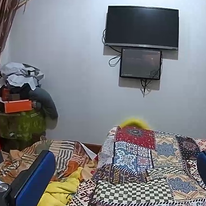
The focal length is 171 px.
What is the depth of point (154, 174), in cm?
69.7
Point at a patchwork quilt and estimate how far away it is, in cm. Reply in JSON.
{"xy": [162, 174], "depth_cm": 68.0}
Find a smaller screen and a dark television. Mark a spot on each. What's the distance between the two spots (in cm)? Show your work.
Smaller screen: at (141, 64), depth ≈ 160.8 cm
Dark television: at (142, 27), depth ≈ 156.0 cm
Difference across the image ≈ 36.4 cm
Depth difference = 160.8 - 156.0 = 4.8 cm
Distance = sqrt(difference across the image^2 + depth difference^2) = sqrt(36.4^2 + 4.8^2) = 36.7 cm
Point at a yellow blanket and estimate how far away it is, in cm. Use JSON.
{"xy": [54, 202], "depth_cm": 48.5}
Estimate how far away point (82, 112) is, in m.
1.802
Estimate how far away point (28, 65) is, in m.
1.622
